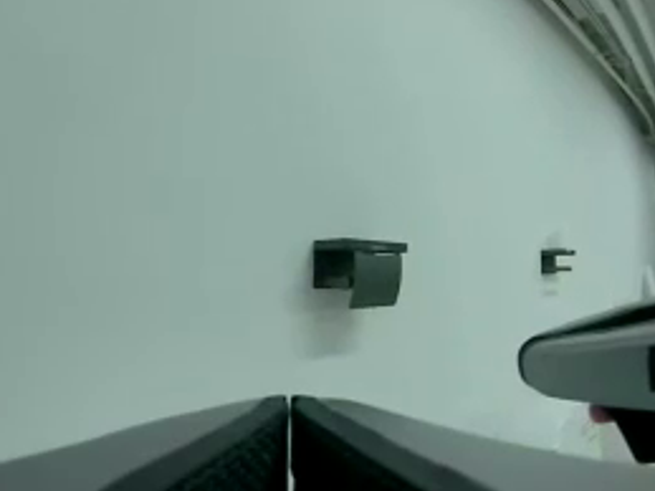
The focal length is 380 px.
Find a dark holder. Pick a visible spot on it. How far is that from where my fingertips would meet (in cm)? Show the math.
Where the fingertips would meet: pixel (312, 387), depth: about 11.0 cm
Dark holder: pixel (360, 267), depth: about 70.1 cm
Forward = object depth - fingertip depth = 70.1 - 11.0 = 59.1 cm
Right of the fingertips: about 13.0 cm
Down from the fingertips: about 5.0 cm
Straight-line distance = sqrt(forward^2 + right^2 + down^2) = sqrt(59.1^2 + 13.0^2 + 5.0^2) = 60.7 cm
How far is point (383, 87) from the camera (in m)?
0.942
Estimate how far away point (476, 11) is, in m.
1.314
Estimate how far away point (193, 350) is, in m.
0.618
